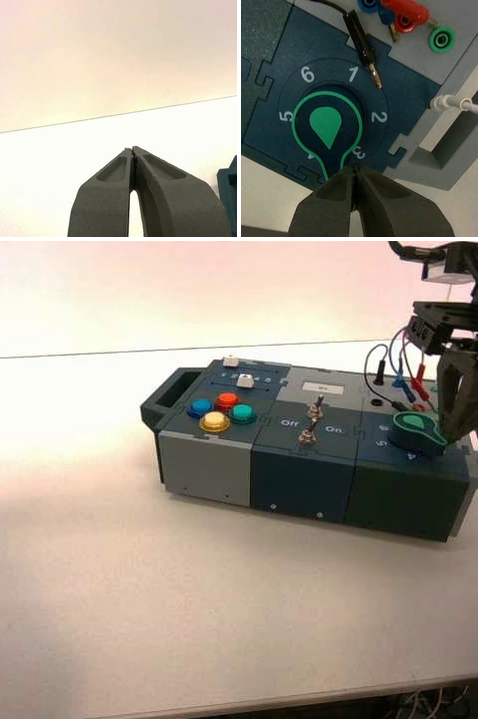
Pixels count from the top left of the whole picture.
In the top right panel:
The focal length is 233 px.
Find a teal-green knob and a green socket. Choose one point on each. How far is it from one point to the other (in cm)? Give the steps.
Teal-green knob: at (328, 128), depth ≈ 13.5 cm
Green socket: at (442, 39), depth ≈ 13.1 cm
Gap in the image plane ≈ 8.2 cm
Depth gap = 13.5 - 13.1 = 0.4 cm
Straight-line distance = √(gap in the image plane² + depth gap²) = √(8.2² + 0.4²) = 8.2 cm
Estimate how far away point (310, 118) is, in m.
0.13
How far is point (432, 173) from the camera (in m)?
0.16
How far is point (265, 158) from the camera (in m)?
0.17
